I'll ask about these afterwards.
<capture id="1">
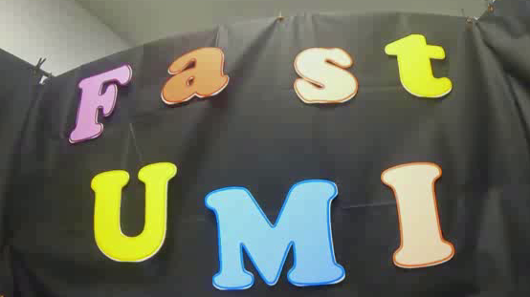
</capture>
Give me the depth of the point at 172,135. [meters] The point at 172,135 is at a depth of 0.906 m.
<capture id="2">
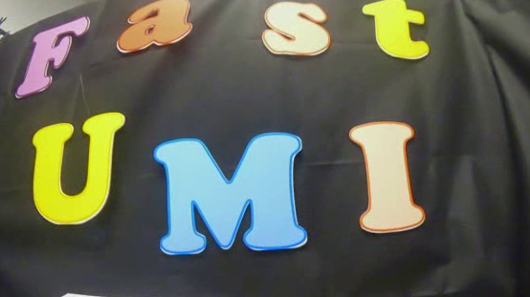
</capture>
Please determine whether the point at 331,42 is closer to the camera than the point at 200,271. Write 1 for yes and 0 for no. 0
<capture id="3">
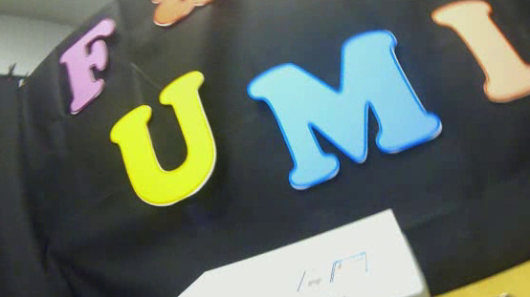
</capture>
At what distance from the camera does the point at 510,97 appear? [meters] In this image, the depth of the point at 510,97 is roughly 0.520 m.
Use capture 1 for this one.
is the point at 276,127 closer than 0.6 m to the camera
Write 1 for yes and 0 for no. 0
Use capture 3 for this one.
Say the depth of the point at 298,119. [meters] The distance between the lens and the point at 298,119 is 0.665 m.
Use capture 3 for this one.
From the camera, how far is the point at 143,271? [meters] The distance between the lens and the point at 143,271 is 0.724 m.
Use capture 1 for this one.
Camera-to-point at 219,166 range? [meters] The distance between the lens and the point at 219,166 is 0.851 m.
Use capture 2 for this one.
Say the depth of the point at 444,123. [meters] The point at 444,123 has a depth from the camera of 0.741 m.
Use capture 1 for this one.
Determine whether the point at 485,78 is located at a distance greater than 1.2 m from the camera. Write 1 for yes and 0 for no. 0
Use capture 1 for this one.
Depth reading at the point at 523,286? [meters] The point at 523,286 lies at roughly 0.527 m from the camera.
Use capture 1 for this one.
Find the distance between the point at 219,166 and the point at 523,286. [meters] The actual distance between the point at 219,166 and the point at 523,286 is close to 0.948 m.
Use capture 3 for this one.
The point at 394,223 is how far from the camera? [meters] The picture puts the point at 394,223 at a depth of 0.477 m.
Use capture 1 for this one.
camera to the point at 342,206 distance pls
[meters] Measured from the camera, the point at 342,206 is 0.756 m away.
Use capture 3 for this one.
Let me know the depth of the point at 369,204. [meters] Along the camera's viewing axis, the point at 369,204 is 0.603 m out.
